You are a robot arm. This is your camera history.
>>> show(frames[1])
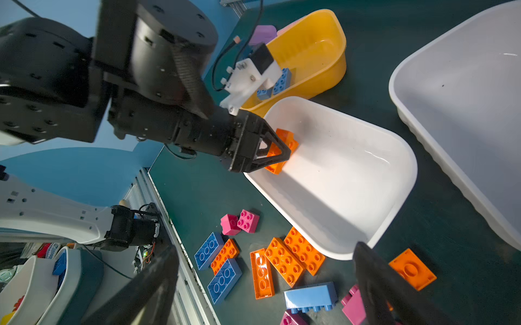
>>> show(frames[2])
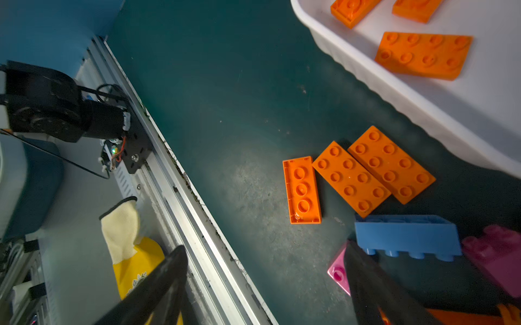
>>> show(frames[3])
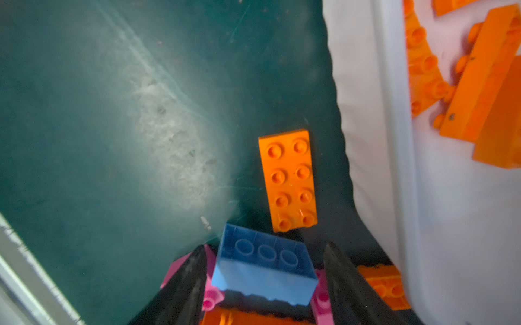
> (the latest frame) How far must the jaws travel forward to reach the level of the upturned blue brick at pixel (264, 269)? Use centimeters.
About 0.8 cm.
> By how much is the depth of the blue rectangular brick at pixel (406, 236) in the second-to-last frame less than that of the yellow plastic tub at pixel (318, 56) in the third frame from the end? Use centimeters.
27.8 cm.
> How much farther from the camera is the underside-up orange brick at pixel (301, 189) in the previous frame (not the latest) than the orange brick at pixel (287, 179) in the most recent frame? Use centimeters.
7.7 cm.
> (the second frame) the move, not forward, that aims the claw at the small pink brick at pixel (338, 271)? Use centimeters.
Right 6.9 cm, down 7.7 cm.
